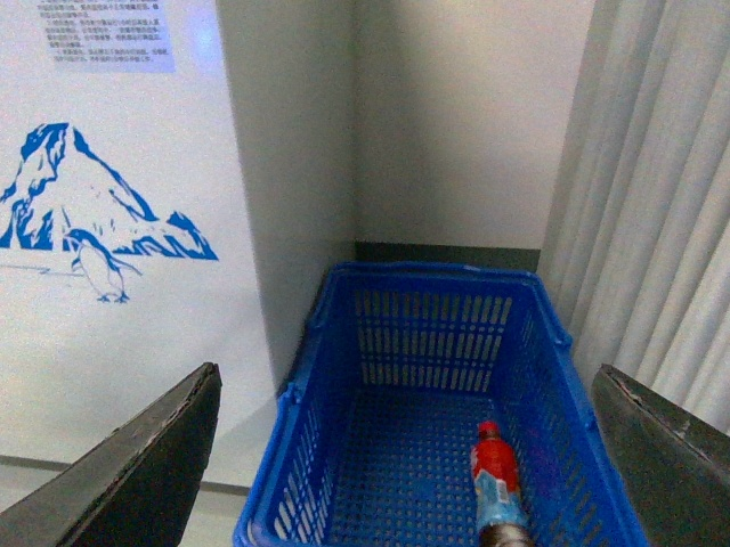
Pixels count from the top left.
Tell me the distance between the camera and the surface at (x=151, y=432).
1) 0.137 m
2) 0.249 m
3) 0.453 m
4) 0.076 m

4)

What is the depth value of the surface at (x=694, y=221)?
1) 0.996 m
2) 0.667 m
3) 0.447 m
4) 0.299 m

3)

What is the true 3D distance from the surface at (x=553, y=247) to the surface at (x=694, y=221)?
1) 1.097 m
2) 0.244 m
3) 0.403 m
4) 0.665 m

3)

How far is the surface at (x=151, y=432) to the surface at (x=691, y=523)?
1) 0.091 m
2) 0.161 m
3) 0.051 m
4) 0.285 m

1)

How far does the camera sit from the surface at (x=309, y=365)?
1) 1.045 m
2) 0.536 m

2)

